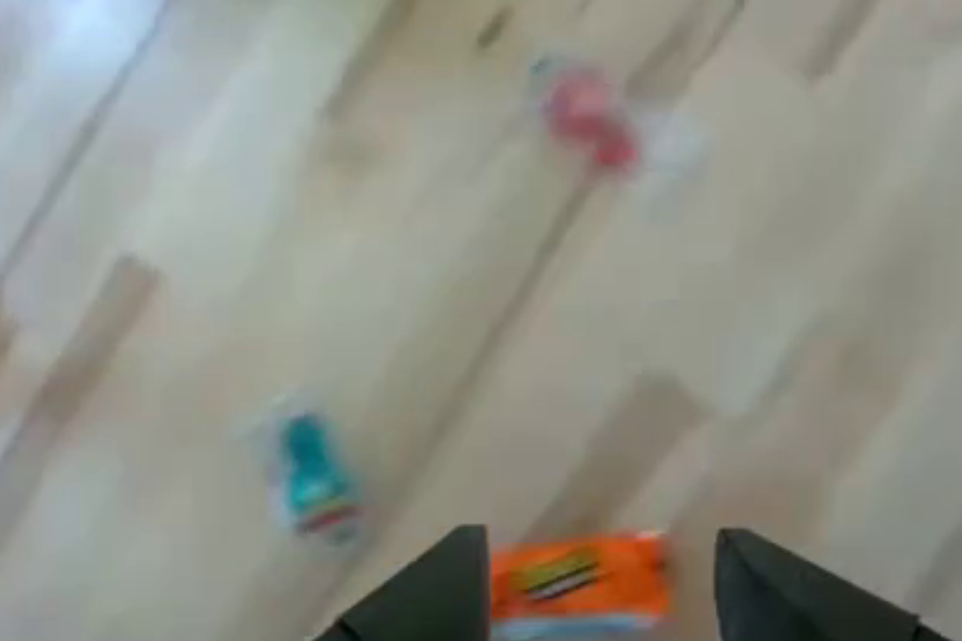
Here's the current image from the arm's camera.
Input: Please say if the teal sweet at (317, 476) is on the left or right of the tool.
Output: Left.
Input: Are the gripper fingertips closer than 8 centimetres to the orange packet?
Output: No.
Input: How far the fingers are from the red sweet at (586, 118)? Spell it out.
Output: Twenty-four centimetres.
Input: How far does the hand have to reach forward to get level with the teal sweet at (317, 476)? Spell it out.
Output: Nineteen centimetres.
